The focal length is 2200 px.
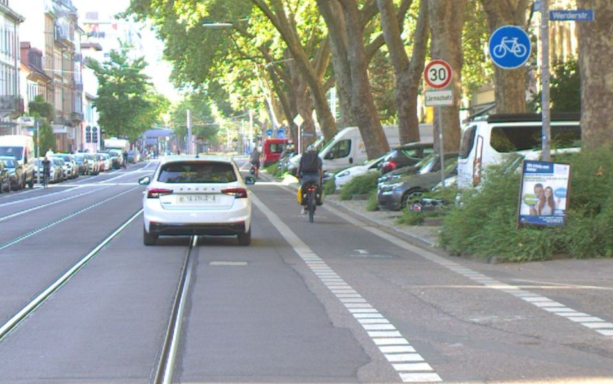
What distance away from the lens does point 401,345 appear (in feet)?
55.6

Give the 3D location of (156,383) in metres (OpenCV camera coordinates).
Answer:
(-0.98, 1.23, 14.27)

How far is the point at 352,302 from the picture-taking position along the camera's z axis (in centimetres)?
2184

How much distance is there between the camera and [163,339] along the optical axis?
1756 centimetres

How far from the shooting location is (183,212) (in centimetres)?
3368

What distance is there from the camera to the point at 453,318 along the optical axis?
1986cm

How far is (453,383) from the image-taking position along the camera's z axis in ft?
47.0

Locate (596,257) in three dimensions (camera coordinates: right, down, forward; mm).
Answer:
(3915, 887, 29972)

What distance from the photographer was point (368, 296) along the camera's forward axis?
75.0 feet

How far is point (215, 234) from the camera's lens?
111 ft

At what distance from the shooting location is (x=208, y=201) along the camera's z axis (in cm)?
3350

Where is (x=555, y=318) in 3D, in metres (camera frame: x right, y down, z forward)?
(2.18, 1.10, 19.39)

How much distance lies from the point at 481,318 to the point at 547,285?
5405 millimetres
